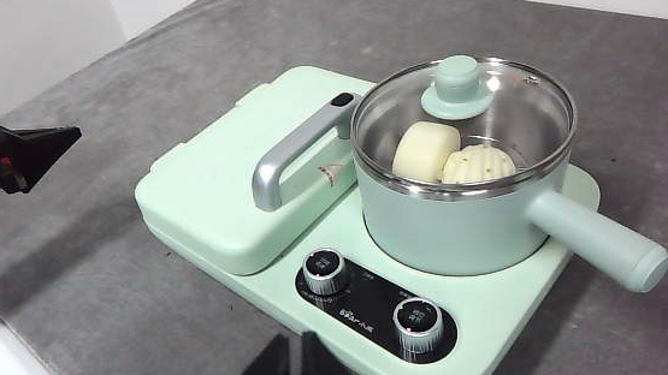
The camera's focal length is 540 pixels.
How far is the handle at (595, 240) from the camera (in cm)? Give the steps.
Physical size ≈ 3.0 cm
Edges: (585, 260), (608, 217)
Size in pixels = sqrt((608 - 585)^2 + (260 - 217)^2) = 49 px
Depth = focal length * physical size / size in pixels = 540 * 3.0 / 49 = 33.1 cm
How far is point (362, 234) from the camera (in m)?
0.46
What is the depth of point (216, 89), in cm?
79.4
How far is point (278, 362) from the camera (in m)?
0.10
